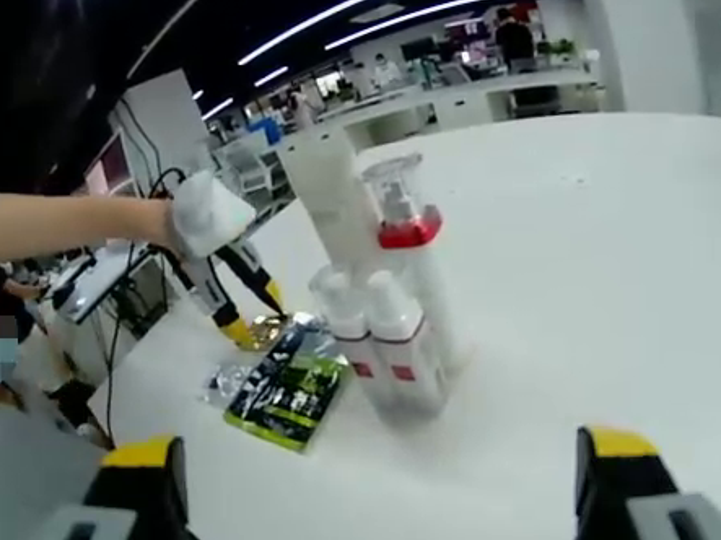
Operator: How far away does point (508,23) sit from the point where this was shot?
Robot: 2961 mm.
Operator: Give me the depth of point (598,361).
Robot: 204 mm.
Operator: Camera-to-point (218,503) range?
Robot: 215 mm.
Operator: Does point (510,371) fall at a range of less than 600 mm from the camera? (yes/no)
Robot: Yes.
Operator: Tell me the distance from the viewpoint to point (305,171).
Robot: 225 mm.
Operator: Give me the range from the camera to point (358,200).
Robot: 220 mm.
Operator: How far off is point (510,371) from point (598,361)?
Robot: 71 mm.
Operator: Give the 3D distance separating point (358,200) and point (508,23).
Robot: 4326 mm.
